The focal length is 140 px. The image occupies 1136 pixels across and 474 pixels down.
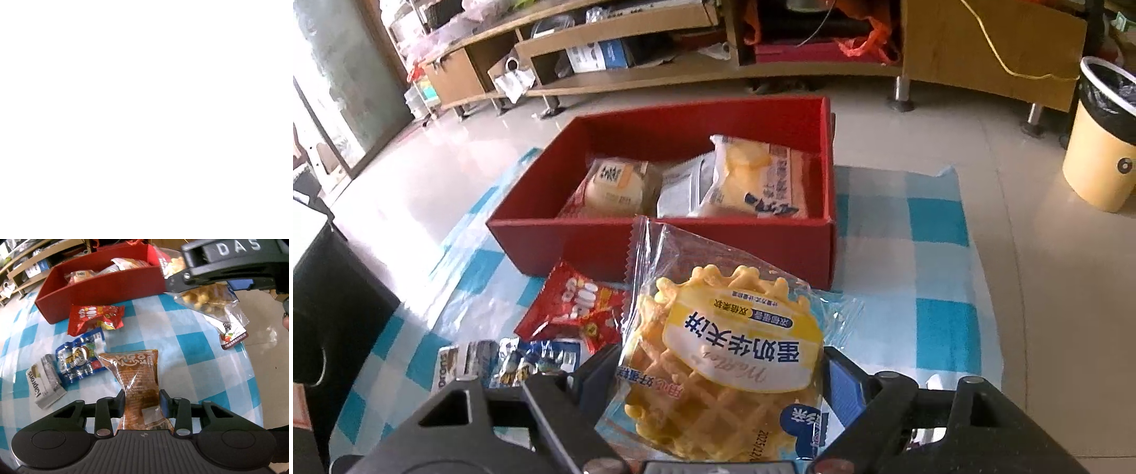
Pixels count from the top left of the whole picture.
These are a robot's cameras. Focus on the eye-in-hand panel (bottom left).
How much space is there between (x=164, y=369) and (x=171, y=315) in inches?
4.25

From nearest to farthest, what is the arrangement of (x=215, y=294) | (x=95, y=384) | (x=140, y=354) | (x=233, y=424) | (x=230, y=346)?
(x=233, y=424), (x=215, y=294), (x=140, y=354), (x=95, y=384), (x=230, y=346)

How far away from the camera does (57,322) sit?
0.229 meters

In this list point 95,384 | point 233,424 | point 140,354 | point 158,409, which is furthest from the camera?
point 95,384

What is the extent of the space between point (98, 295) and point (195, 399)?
238 mm

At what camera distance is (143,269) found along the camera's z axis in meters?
0.196

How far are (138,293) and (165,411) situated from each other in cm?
22.3

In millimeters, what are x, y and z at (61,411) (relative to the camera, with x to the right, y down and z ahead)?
(-57, 34, 77)

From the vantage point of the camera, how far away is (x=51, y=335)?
217 mm

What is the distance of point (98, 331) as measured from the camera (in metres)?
0.199

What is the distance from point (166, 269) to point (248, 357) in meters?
0.225

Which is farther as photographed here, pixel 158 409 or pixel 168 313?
pixel 168 313

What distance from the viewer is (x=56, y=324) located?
22.8cm

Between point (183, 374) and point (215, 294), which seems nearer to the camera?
point (215, 294)

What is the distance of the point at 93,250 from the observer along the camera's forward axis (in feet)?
2.043

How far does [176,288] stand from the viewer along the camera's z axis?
0.344 feet

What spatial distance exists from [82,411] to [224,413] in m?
0.098

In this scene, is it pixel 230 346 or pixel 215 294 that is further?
pixel 230 346

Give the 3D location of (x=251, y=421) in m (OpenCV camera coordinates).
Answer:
(0.189, 0.104, 0.166)

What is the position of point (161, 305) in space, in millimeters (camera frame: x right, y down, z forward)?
(34, -110, 248)

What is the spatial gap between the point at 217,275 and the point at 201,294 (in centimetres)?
4.3

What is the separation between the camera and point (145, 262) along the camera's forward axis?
30.4 cm

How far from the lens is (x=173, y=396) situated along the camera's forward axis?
182mm
